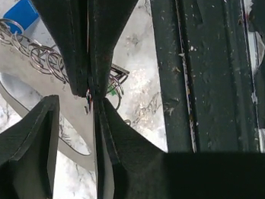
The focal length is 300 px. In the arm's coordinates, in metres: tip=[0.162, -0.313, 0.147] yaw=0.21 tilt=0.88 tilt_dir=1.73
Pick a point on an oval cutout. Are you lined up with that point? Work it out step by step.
Oval cutout: pixel (15, 85)
Where the gripper would land if lowered vertically: (72, 86)
Offset right in the image ~ -0.053 m
Offset up in the image ~ 0.001 m
Image right, in the arm's axes = (cos(yaw), sin(yaw)) = (cos(0.21), sin(0.21)) = (0.978, 0.208)
Image up, in the arm's axes = (-sin(yaw), cos(yaw)) = (-0.208, 0.978)
Move = offset right * image right + offset up * image up = -0.053 * (0.978, 0.208) + 0.001 * (-0.208, 0.978) = (-0.052, -0.010) m
Target = tip + move = (0.162, -0.313) + (-0.052, -0.010) = (0.110, -0.323) m
Distance to move = sqrt((-0.052)**2 + (-0.010)**2) = 0.053 m
Lined up (within 0.02 m)? 0.053 >= 0.02, so no
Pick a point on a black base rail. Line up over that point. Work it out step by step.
Black base rail: pixel (208, 69)
Where the gripper would land if lowered vertically: (72, 86)
Offset right in the image ~ 0.134 m
Offset up in the image ~ 0.015 m
Image right, in the arm's axes = (cos(yaw), sin(yaw)) = (cos(0.21), sin(0.21)) = (0.978, 0.208)
Image up, in the arm's axes = (-sin(yaw), cos(yaw)) = (-0.208, 0.978)
Move = offset right * image right + offset up * image up = 0.134 * (0.978, 0.208) + 0.015 * (-0.208, 0.978) = (0.128, 0.043) m
Target = tip + move = (0.162, -0.313) + (0.128, 0.043) = (0.290, -0.270) m
Distance to move = sqrt(0.128**2 + 0.043**2) = 0.135 m
Lined up before moving (within 0.02 m)? 0.135 >= 0.02, so no
